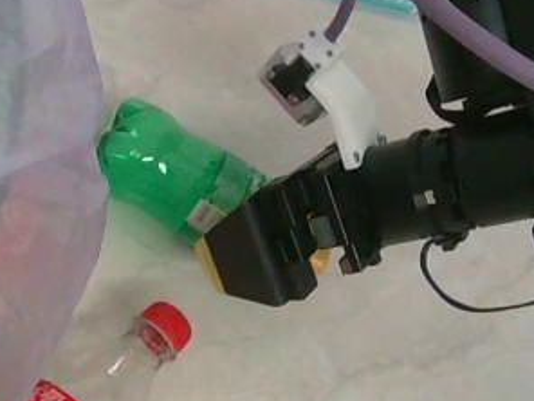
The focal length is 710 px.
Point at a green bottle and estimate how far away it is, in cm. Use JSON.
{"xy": [161, 167], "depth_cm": 41.3}
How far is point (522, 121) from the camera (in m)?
0.313
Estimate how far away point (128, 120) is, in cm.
41.8
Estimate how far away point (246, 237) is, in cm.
36.7
